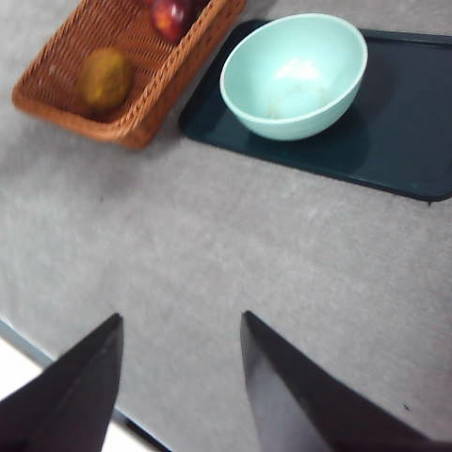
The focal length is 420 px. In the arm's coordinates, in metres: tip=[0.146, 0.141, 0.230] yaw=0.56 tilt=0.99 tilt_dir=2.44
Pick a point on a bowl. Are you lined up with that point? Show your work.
Bowl: at (290, 79)
Where the gripper would land if lowered vertically: (305, 419)
Error right in the picture: about 0.033 m (as if seen from straight overhead; perspective puts the point's pixel left of the landing spot)
Error up in the picture: about 0.301 m
Picture right, in the arm's axes = (cos(yaw), sin(yaw)) = (cos(0.56), sin(0.56)) = (0.847, 0.531)
Picture up, in the arm's axes = (-sin(yaw), cos(yaw)) = (-0.531, 0.847)
Move = error right * picture right + error up * picture up = 0.033 * (0.847, 0.531) + 0.301 * (-0.531, 0.847) = (-0.132, 0.272) m
Target = tip + move = (0.146, 0.141) + (-0.132, 0.272) = (0.014, 0.413) m
Distance to move = sqrt((-0.132)^2 + 0.272^2) = 0.302 m
Lined up (within 0.02 m)? 0.302 >= 0.02, so no
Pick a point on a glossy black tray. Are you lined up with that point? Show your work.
Glossy black tray: at (403, 140)
Where the gripper would land if lowered vertically: (305, 419)
Error right in the picture: about 0.111 m
Error up in the picture: about 0.207 m
Picture right, in the arm's axes = (cos(yaw), sin(yaw)) = (cos(0.56), sin(0.56)) = (0.847, 0.531)
Picture up, in the arm's axes = (-sin(yaw), cos(yaw)) = (-0.531, 0.847)
Move = error right * picture right + error up * picture up = 0.111 * (0.847, 0.531) + 0.207 * (-0.531, 0.847) = (-0.016, 0.234) m
Target = tip + move = (0.146, 0.141) + (-0.016, 0.234) = (0.130, 0.375) m
Distance to move = sqrt((-0.016)^2 + 0.234^2) = 0.235 m
Lined up (within 0.02 m)? 0.235 >= 0.02, so no
